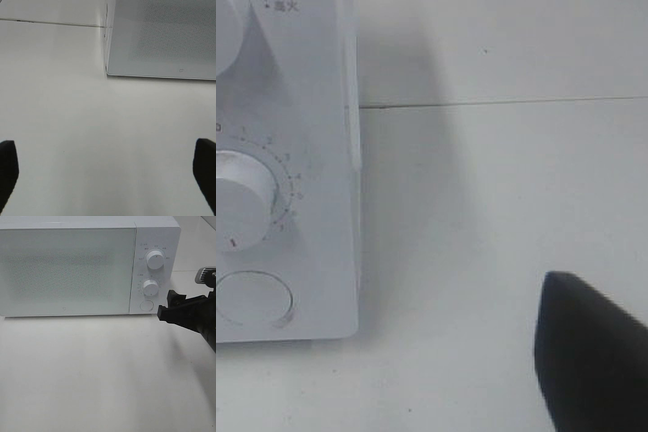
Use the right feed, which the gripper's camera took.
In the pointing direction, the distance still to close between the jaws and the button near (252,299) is 13.1 centimeters.
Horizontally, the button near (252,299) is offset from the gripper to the left.
